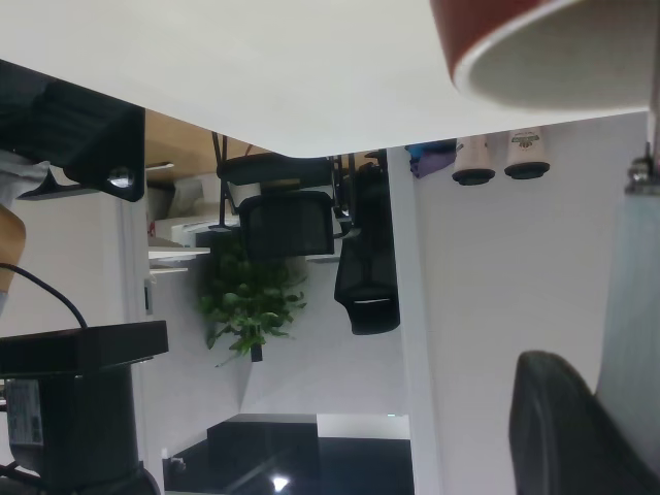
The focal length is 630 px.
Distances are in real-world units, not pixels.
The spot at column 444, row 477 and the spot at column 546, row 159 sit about 0.77 meters from each other.
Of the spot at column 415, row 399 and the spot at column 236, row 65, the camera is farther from the spot at column 415, row 399.
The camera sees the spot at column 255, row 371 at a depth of 6.19 meters.
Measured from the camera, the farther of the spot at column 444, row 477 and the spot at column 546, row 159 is the spot at column 444, row 477.
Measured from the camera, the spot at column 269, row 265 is 5.82 meters away.
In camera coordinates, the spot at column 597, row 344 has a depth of 1.34 meters.
